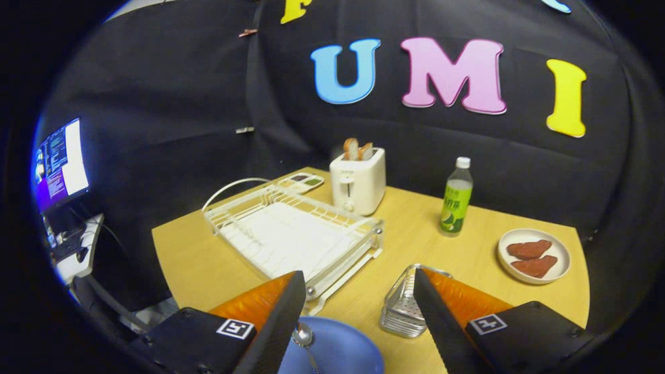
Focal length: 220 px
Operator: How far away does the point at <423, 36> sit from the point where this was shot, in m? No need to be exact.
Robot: 0.53 meters
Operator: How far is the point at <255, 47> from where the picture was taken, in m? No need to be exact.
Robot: 0.94 meters
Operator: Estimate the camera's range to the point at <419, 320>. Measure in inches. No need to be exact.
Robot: 9 inches
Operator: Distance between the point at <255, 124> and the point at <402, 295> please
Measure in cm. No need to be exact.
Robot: 115 centimeters
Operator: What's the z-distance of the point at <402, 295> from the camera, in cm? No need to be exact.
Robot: 31 centimeters
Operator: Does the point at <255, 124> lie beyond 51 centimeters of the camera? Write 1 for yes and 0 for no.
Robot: 1
